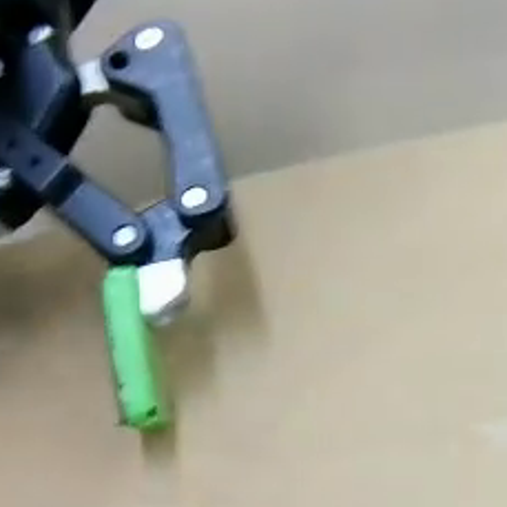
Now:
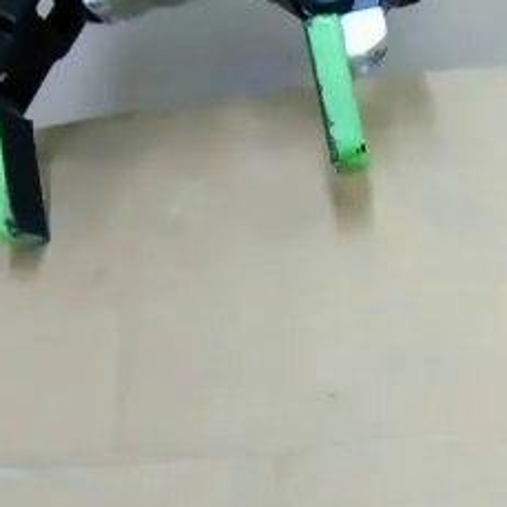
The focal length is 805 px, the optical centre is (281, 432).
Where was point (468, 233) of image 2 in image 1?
[368, 298]
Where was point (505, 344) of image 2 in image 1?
[406, 393]
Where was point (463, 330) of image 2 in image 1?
[367, 387]
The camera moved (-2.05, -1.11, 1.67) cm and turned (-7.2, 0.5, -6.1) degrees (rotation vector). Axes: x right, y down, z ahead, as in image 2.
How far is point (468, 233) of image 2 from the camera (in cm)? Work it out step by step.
Same point in image 1: (368, 298)
Lens distortion: too large to triangulate
Depth ≈ 20.1 cm
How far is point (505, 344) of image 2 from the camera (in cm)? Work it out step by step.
Same point in image 1: (406, 393)
Lens distortion: too large to triangulate
Depth ≈ 18.4 cm
